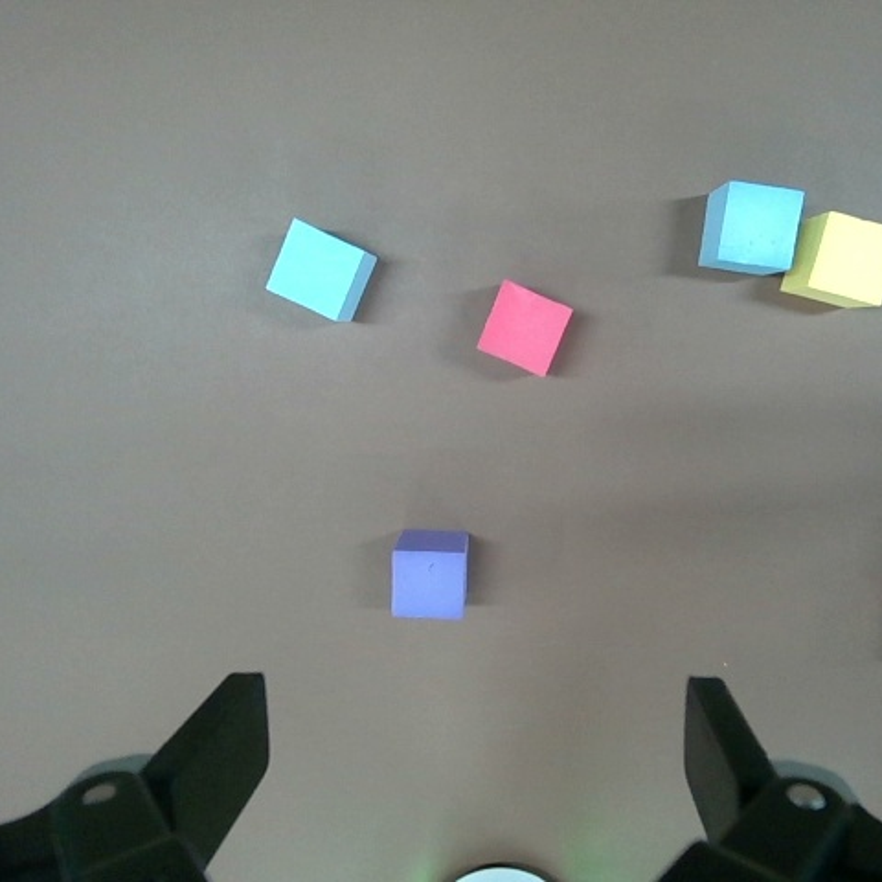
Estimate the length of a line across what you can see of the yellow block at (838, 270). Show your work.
Real size ≈ 6.6 cm
Endpoints: (830, 302), (853, 217)
Size in pixels = √((853 - 830)² + (302 - 217)²) = 88 px
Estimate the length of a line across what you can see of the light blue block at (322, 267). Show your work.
Real size ≈ 6.0 cm
Endpoints: (305, 307), (337, 237)
Size in pixels = √((337 - 305)² + (307 - 237)²) = 77 px
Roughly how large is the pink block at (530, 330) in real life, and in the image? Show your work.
Real size ≈ 5.8 cm
Endpoints: (491, 314), (559, 343)
Size in pixels = √((559 - 491)² + (343 - 314)²) = 74 px
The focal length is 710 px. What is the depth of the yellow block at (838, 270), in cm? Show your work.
Distance from the camera = focal length × real size / size in pixels = 710 × 6.6 / 88 = 53.2 cm
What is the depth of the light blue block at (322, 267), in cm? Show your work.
Distance from the camera = focal length × real size / size in pixels = 710 × 6.0 / 77 = 55.3 cm
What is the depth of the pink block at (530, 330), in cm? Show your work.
Distance from the camera = focal length × real size / size in pixels = 710 × 5.8 / 74 = 55.6 cm
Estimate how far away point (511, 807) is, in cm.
70.1
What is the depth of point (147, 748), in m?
0.68
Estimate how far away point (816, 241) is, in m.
0.56
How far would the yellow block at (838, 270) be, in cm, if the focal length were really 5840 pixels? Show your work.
Distance from the camera = focal length × real size / size in pixels = 5840 × 6.6 / 88 = 438.0 cm
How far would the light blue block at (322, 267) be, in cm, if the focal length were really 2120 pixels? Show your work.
Distance from the camera = focal length × real size / size in pixels = 2120 × 6.0 / 77 = 165.2 cm
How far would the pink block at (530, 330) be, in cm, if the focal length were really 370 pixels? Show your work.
Distance from the camera = focal length × real size / size in pixels = 370 × 5.8 / 74 = 29.0 cm
